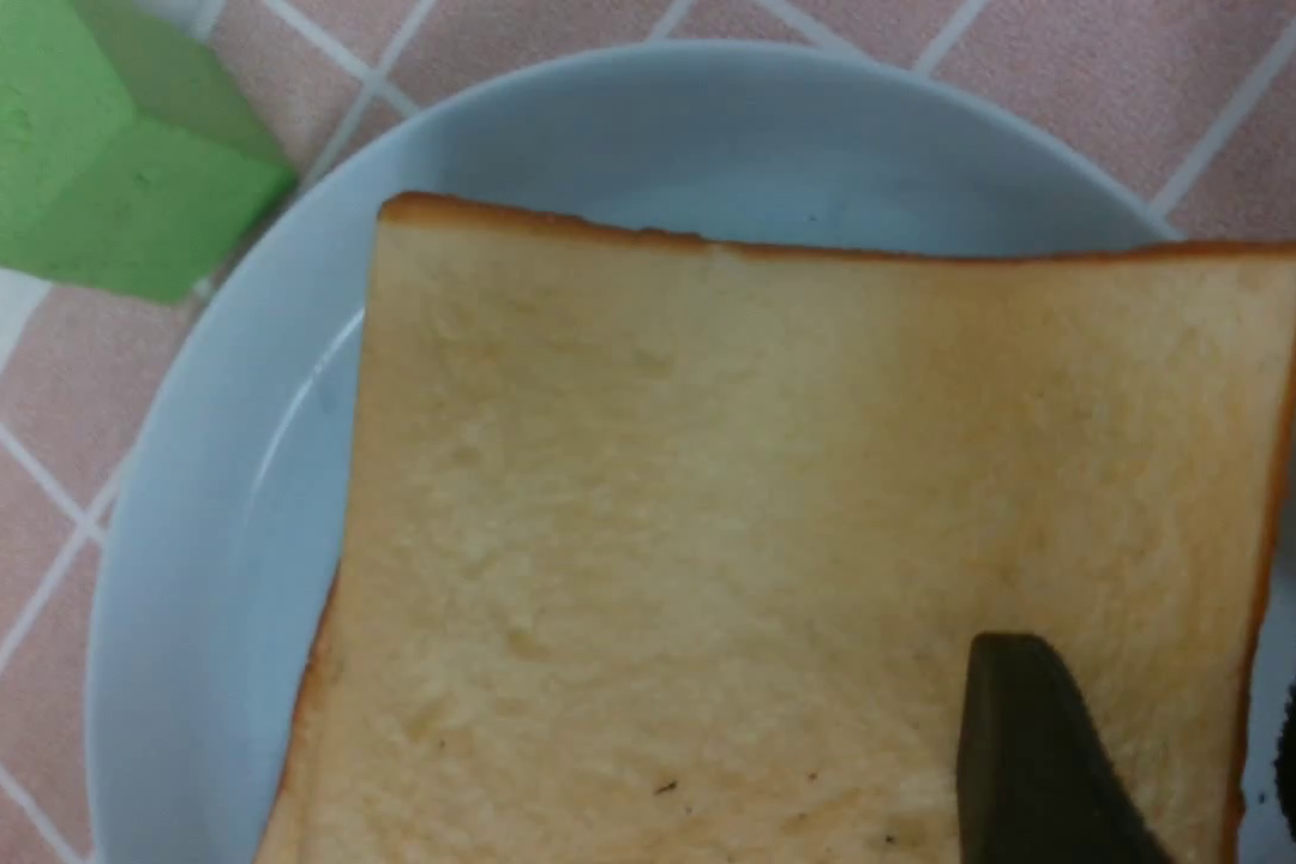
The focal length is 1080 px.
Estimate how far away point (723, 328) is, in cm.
13.1
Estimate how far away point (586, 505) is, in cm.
13.6
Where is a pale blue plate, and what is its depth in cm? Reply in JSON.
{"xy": [217, 539], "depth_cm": 18.3}
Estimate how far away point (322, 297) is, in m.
0.177
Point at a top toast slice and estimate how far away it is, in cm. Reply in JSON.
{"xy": [759, 480], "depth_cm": 13.1}
